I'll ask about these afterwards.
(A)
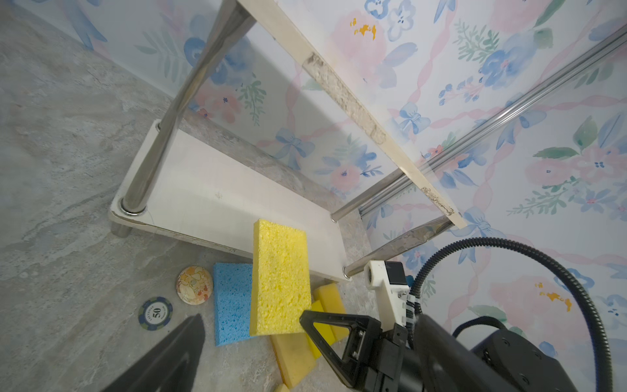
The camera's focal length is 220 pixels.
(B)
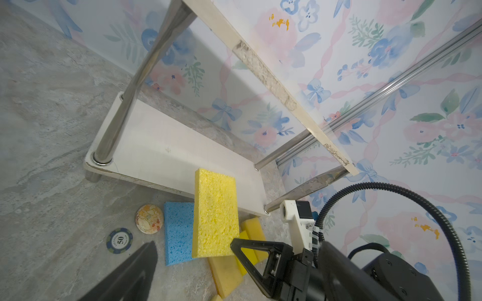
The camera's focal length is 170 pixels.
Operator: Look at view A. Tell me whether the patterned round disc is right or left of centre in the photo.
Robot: left
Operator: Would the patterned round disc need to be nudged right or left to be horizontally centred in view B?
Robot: right
